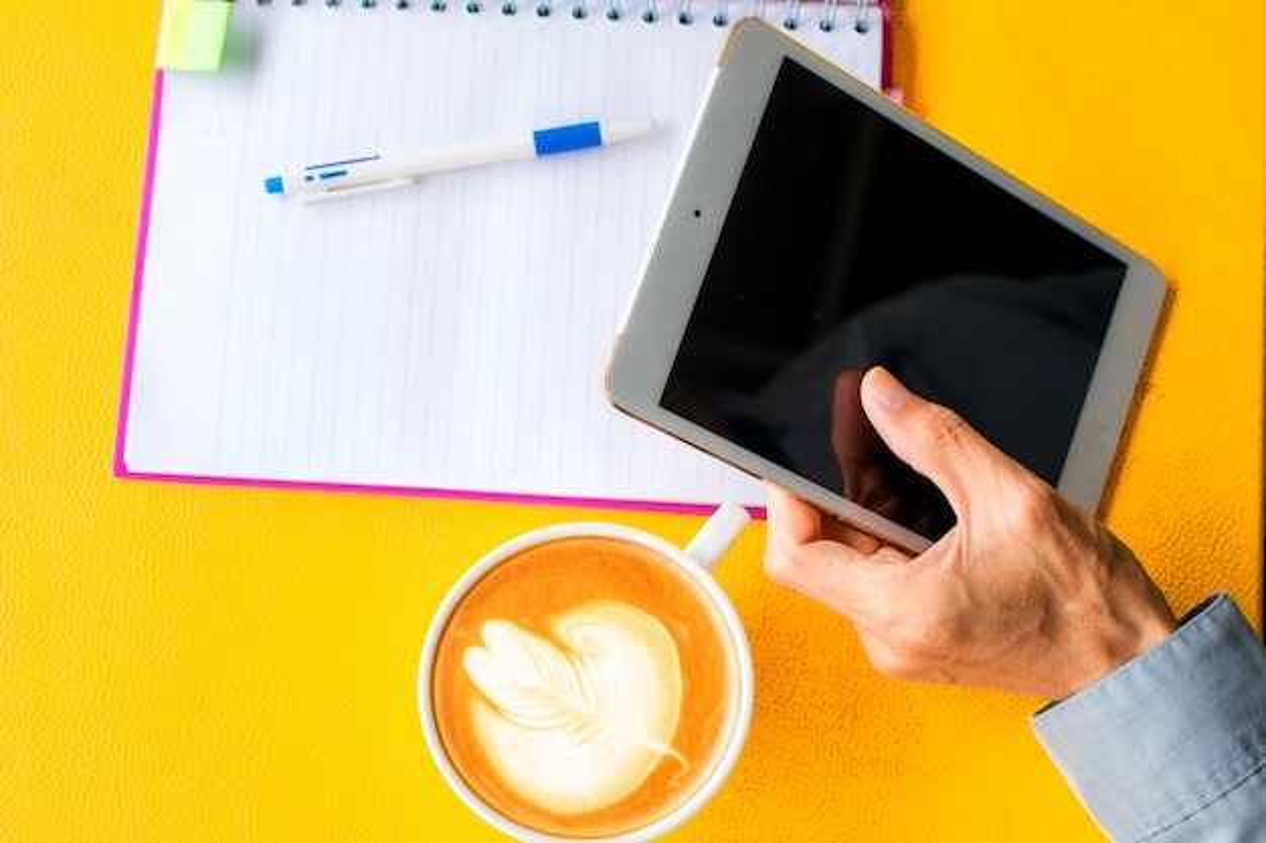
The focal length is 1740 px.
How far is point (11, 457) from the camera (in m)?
0.694
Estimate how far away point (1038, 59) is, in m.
0.723
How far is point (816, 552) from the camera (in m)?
0.644
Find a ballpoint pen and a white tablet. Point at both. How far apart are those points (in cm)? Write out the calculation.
Ballpoint pen: at (445, 160), depth ≈ 69.3 cm
White tablet: at (870, 288), depth ≈ 64.7 cm
Difference across the image ≈ 17.2 cm
Depth difference = 69.3 - 64.7 = 4.6 cm
Straight-line distance = √(difference across the image² + depth difference²) = √(17.2² + 4.6²) = 17.8 cm
